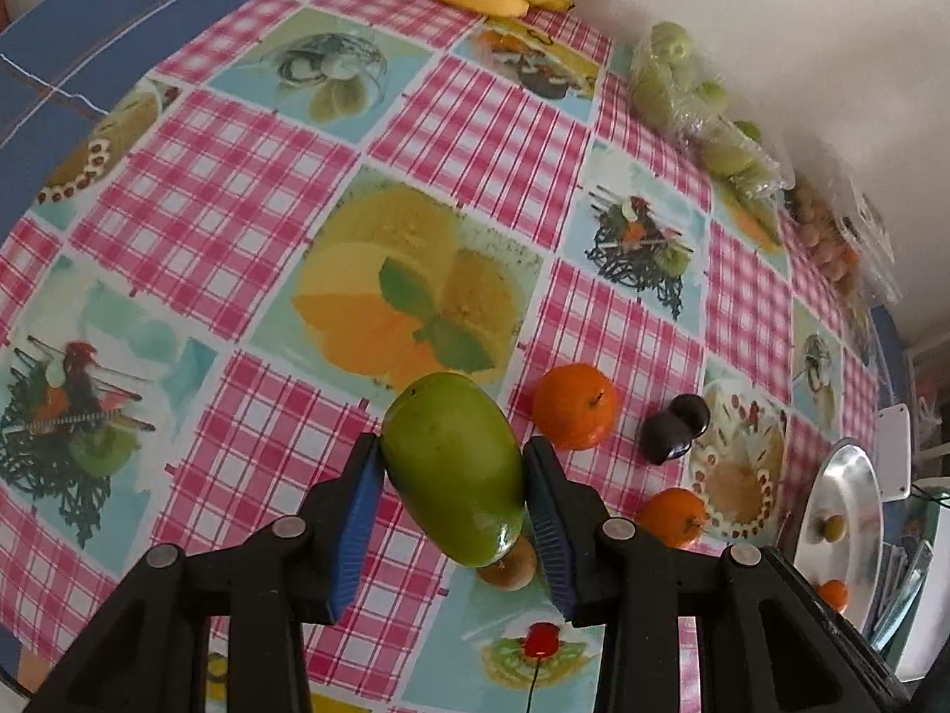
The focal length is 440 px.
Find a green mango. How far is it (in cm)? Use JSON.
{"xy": [450, 450], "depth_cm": 9.6}
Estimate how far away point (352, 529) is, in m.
0.079
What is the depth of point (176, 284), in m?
0.172
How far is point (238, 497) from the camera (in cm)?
15.4
